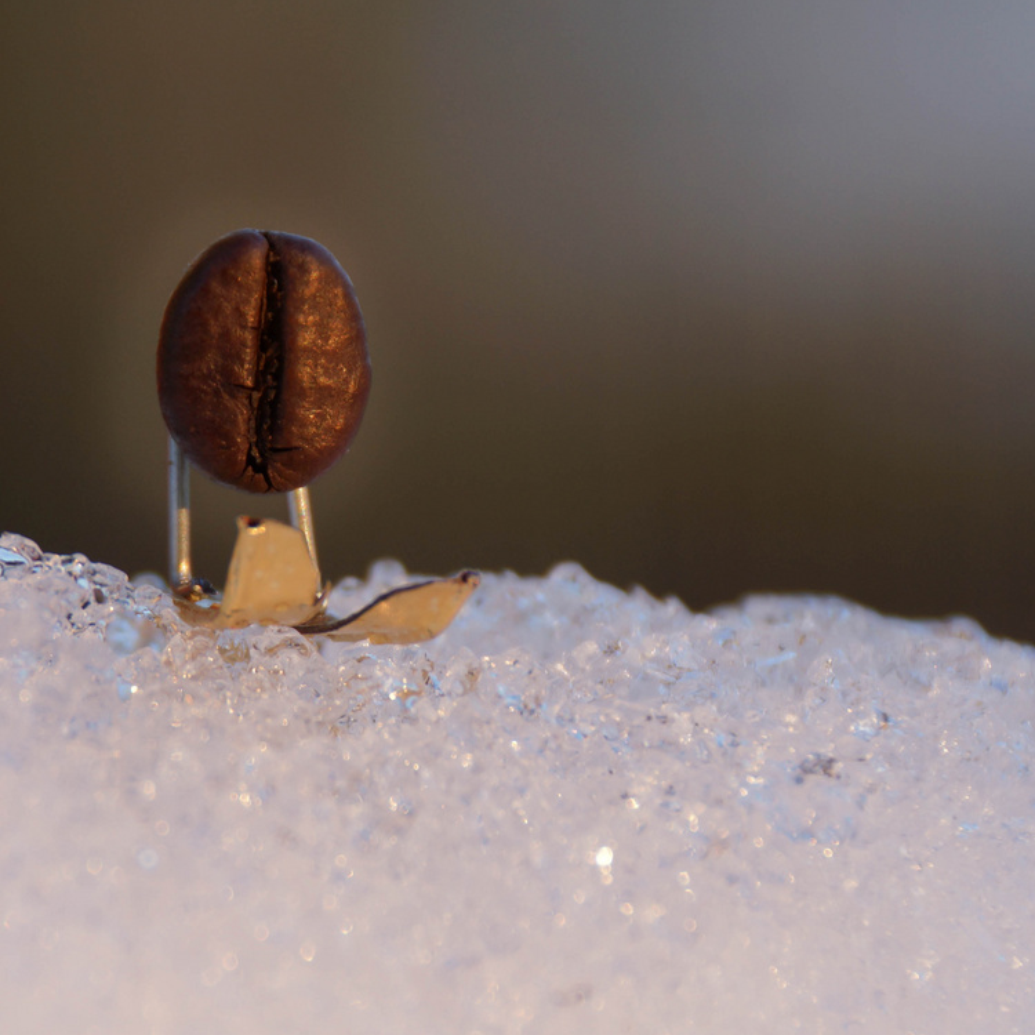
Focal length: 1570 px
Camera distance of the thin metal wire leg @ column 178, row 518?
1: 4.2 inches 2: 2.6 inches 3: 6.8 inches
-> 2
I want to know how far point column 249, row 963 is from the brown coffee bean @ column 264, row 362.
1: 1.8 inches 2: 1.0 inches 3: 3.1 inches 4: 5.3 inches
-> 2
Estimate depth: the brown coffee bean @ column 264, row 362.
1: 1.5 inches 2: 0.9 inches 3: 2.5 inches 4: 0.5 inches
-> 3
